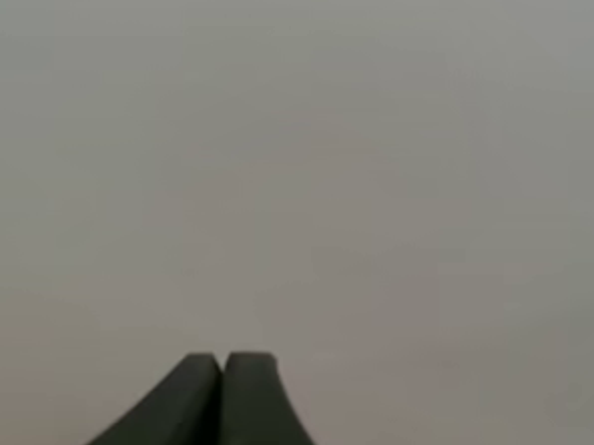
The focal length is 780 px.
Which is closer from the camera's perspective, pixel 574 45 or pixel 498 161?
pixel 574 45

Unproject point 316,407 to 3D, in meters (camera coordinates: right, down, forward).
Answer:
(0.012, 0.111, 0.477)

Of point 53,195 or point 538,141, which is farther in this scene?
point 53,195

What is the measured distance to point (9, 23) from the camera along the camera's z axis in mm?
425

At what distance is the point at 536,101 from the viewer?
356 mm

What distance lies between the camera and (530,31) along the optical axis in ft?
1.128

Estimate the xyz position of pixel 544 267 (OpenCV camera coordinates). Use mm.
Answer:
(125, 22, 391)

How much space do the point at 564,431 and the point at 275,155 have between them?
219 mm

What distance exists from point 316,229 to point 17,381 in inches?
10.48

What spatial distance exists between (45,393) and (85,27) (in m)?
0.269

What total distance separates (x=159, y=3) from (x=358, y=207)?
0.147 meters

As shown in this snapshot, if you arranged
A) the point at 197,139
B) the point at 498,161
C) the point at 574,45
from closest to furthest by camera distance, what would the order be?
1. the point at 574,45
2. the point at 498,161
3. the point at 197,139

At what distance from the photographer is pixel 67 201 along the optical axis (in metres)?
0.467

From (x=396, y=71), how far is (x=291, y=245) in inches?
4.60

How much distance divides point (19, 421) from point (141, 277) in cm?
18.1

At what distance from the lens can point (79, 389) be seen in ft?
1.759

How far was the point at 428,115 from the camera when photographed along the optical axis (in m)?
0.375

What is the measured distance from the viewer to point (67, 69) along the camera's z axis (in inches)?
16.77

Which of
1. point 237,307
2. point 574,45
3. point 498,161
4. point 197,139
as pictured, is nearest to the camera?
point 574,45

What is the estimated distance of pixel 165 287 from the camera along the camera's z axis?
0.473 meters

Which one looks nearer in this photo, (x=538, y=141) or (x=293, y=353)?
(x=538, y=141)

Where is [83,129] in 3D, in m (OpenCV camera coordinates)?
(-0.121, -0.053, 0.440)

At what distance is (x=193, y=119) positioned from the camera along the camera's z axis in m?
0.416
